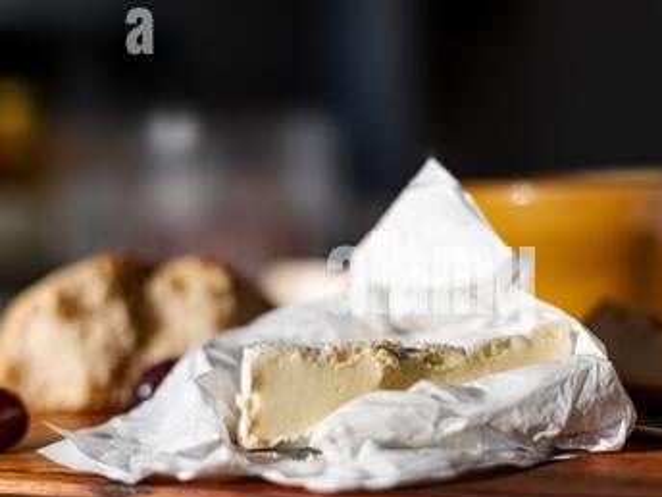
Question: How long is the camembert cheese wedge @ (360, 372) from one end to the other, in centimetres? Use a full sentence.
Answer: Judging from the image, the camembert cheese wedge @ (360, 372) is about 9.8 centimetres long.

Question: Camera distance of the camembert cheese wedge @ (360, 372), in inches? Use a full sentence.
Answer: In this image, the depth of the camembert cheese wedge @ (360, 372) is roughly 20.6 inches.

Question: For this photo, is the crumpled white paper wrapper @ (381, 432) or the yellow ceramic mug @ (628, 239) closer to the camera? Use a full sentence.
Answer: In the depth comparison of the crumpled white paper wrapper @ (381, 432) and the yellow ceramic mug @ (628, 239), the closer one is the crumpled white paper wrapper.

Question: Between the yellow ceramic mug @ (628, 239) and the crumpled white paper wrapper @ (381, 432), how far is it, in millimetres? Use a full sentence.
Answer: The segment joining the crumpled white paper wrapper @ (381, 432) and the yellow ceramic mug @ (628, 239) has a length of 240 millimetres.

